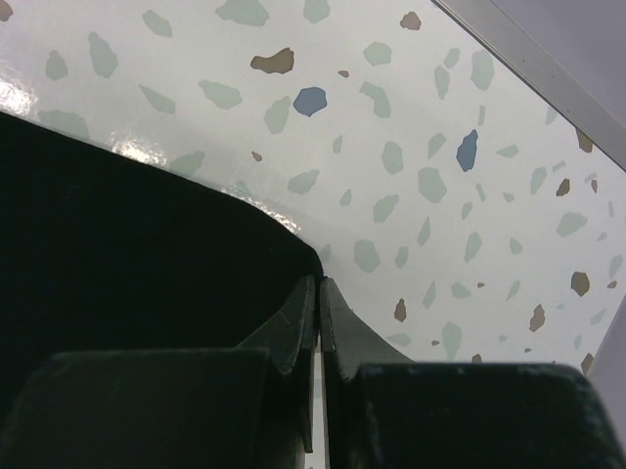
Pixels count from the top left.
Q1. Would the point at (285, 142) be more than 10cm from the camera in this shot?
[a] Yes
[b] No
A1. a

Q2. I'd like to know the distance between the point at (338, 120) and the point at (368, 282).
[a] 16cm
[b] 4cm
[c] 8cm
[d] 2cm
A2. c

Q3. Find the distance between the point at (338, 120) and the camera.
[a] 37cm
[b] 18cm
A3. b

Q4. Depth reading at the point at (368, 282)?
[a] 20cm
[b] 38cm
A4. a

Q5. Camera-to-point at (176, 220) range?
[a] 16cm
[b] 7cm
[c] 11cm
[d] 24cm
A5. a

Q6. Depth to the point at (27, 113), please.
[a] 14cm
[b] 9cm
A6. a

